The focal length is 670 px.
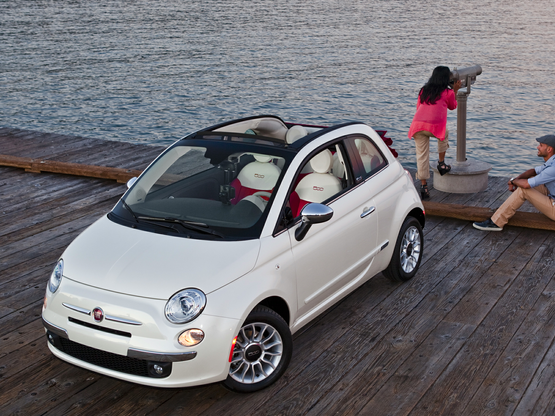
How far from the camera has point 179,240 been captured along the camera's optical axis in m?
4.78

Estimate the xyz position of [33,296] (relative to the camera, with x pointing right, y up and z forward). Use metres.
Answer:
(-2.30, -0.84, 6.30)

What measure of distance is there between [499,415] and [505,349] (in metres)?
0.95

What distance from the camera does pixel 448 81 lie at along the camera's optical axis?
8691 millimetres

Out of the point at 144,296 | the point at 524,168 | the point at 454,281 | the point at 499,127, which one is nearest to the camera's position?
the point at 144,296

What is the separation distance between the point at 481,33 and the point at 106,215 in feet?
152

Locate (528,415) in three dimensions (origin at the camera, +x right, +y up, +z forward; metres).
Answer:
(1.66, -1.37, 4.51)

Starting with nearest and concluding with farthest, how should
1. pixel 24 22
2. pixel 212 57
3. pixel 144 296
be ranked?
pixel 144 296 < pixel 212 57 < pixel 24 22

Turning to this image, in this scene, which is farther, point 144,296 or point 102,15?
point 102,15

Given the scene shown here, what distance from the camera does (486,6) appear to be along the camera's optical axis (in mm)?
74806

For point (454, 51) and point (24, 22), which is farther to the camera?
point (24, 22)

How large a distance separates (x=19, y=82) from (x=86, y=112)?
8067 mm

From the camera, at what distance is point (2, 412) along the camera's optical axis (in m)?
4.54

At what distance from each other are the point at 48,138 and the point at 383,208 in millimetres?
9040

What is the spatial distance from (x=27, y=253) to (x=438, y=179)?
18.0ft

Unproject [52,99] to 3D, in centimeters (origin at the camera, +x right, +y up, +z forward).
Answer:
(-881, 425, 2600)

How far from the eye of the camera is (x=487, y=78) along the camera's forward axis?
29994mm

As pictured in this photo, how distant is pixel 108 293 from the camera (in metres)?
4.40

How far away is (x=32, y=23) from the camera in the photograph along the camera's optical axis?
55.6m

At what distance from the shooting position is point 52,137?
13196mm

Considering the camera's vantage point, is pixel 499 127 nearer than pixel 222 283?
No

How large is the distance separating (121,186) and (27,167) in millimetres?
1858

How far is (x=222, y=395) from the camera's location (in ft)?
15.6
